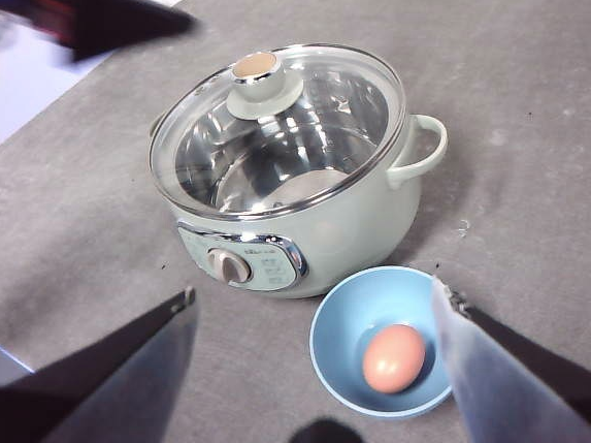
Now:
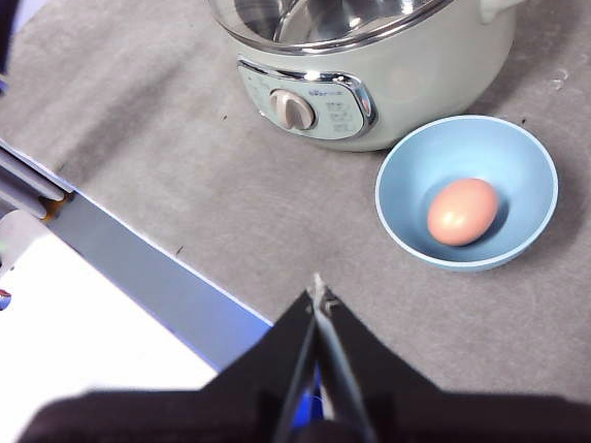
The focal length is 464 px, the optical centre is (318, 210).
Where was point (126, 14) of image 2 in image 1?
[68, 168]
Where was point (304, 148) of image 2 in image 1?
[242, 295]
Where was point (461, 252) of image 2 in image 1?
[395, 400]
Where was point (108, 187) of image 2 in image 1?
[36, 344]
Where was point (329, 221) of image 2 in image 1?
[267, 371]
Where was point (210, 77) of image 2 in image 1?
[150, 228]
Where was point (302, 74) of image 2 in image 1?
[238, 236]
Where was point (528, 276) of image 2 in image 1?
[458, 418]
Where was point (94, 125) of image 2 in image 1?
[25, 278]
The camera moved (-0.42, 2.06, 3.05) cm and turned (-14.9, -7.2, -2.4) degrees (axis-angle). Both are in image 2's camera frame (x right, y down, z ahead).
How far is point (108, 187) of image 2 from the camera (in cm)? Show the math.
Match in image 1: (36, 344)
Lens distortion: small
Corrected for the turn = (36, 344) rotated by (14.9, 7.2, 2.4) degrees = (116, 206)
Disparity in y = 206 − 187 = 19 px
Pixels from centre = 206 − 210 = -4 px
Depth = (focal length × move down − pixels from centre × move ahead) / disparity = (464 × 2.06 − (-4) × 3.05) / 19 = (955.84 − (-12.2)) / 19 = 968.04 / 19 = 50.9 cm
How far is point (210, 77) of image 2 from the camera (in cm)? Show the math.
Match in image 1: (150, 228)
Lens distortion: small
Corrected for the turn = (150, 228) rotated by (14.9, 7.2, 2.4) degrees = (212, 101)
Disparity in y = 101 − 77 = 24 px
Pixels from centre = 101 − 210 = -109 px
Depth = (focal length × move down − pixels from centre × move ahead) / disparity = (464 × 2.06 − (-109) × 3.05) / 24 = (955.84 − (-332.45)) / 24 = 1288.29 / 24 = 53.7 cm
